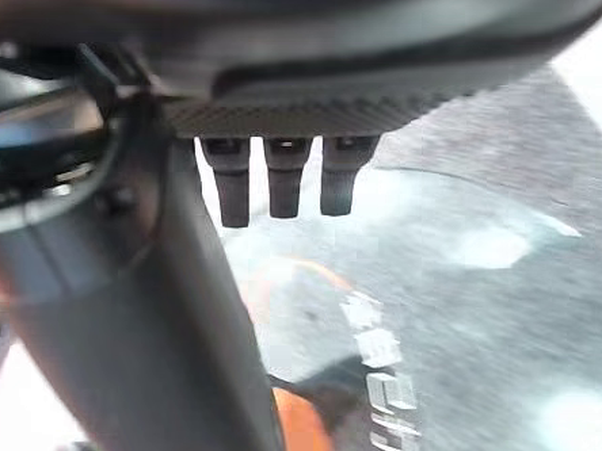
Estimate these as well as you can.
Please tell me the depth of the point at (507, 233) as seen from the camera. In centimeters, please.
24.4 centimeters
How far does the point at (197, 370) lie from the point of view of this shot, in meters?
0.065 meters
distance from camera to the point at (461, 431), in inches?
8.7 inches
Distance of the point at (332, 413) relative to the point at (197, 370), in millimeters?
229 millimeters
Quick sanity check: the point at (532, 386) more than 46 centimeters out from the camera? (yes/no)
No
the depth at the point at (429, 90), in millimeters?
66 millimeters
